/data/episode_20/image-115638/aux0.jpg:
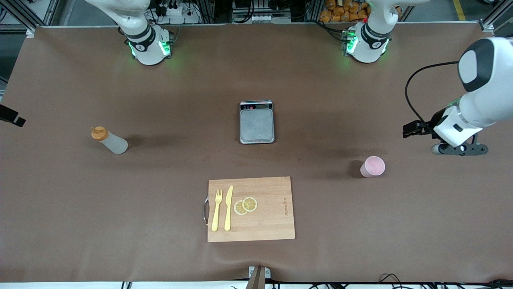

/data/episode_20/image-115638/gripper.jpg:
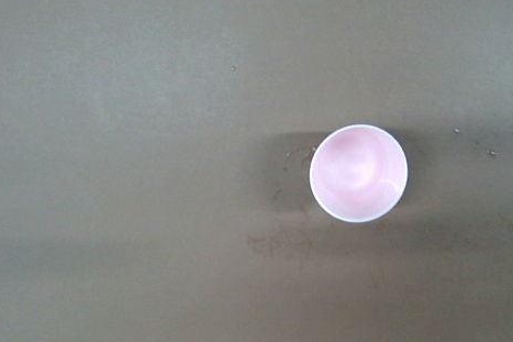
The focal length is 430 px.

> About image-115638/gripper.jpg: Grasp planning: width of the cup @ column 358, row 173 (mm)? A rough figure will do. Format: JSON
{"value_mm": 83}
